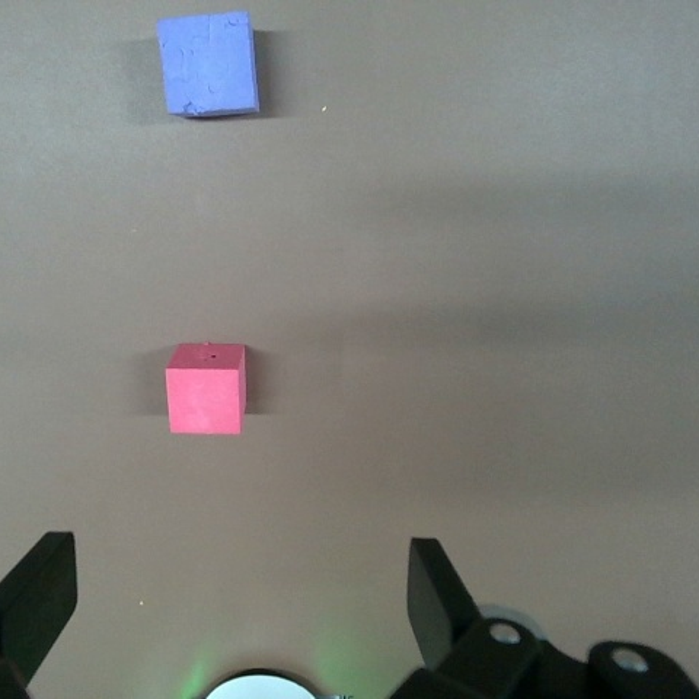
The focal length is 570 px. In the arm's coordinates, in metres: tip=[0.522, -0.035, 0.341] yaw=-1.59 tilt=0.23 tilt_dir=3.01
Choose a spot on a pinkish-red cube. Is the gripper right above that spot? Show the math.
Pinkish-red cube: at (206, 391)
Where the gripper would land: (276, 303)
Error right in the image ≈ -0.056 m
Error up in the image ≈ -0.060 m
Image right, in the arm's axes = (cos(yaw), sin(yaw)) = (cos(-1.59), sin(-1.59)) = (-0.019, -1.000)
Image up, in the arm's axes = (-sin(yaw), cos(yaw)) = (1.000, -0.019)
Move = error right * image right + error up * image up = -0.056 * (-0.019, -1.000) + (-0.060) * (1.000, -0.019) = (-0.059, 0.057) m
New position = tip + move = (0.522, -0.035) + (-0.059, 0.057) = (0.463, 0.022) m
Distance to move = sqrt((-0.059)^2 + 0.057^2) = 0.082 m
Lined up (within 0.02 m)? 0.082 >= 0.02, so no
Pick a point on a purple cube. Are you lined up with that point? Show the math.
Purple cube: at (206, 66)
Where the gripper would land: (276, 303)
Error right in the image ≈ -0.042 m
Error up in the image ≈ 0.178 m
Image right, in the arm's axes = (cos(yaw), sin(yaw)) = (cos(-1.59), sin(-1.59)) = (-0.019, -1.000)
Image up, in the arm's axes = (-sin(yaw), cos(yaw)) = (1.000, -0.019)
Move = error right * image right + error up * image up = -0.042 * (-0.019, -1.000) + 0.178 * (1.000, -0.019) = (0.179, 0.039) m
New position = tip + move = (0.522, -0.035) + (0.179, 0.039) = (0.701, 0.004) m
Distance to move = sqrt(0.179^2 + 0.039^2) = 0.183 m
Lined up (within 0.02 m)? 0.183 >= 0.02, so no
